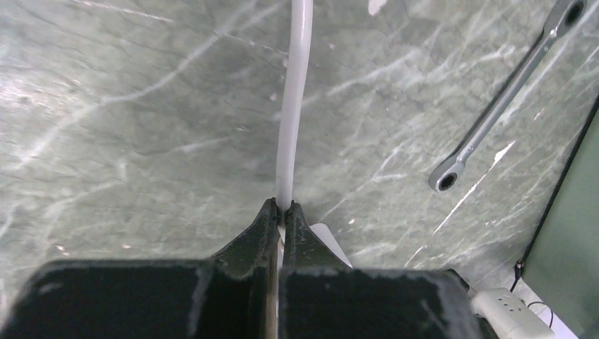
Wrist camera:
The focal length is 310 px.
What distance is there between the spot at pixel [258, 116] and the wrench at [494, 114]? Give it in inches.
My estimate is 6.2 in.
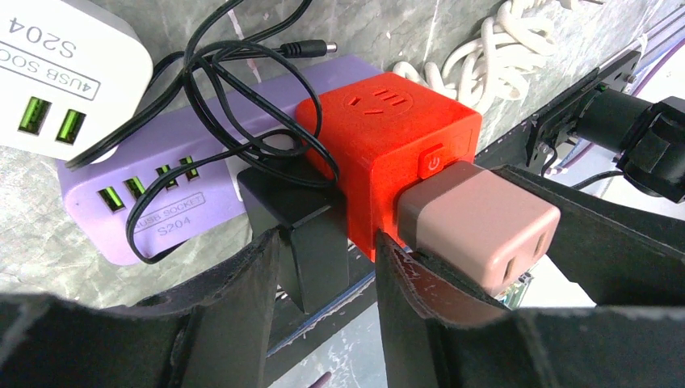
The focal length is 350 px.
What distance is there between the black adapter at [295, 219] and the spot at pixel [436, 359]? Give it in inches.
My estimate is 3.5 in.
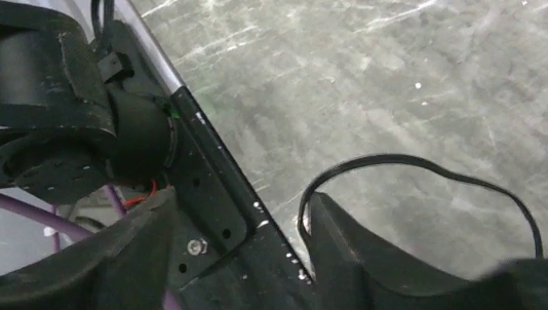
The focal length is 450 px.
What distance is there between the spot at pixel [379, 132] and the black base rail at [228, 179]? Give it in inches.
My estimate is 4.0 in.
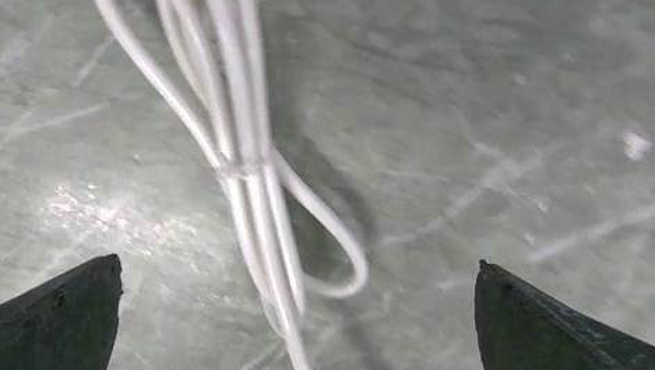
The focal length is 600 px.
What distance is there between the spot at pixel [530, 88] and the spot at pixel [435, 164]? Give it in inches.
My estimate is 2.0 in.
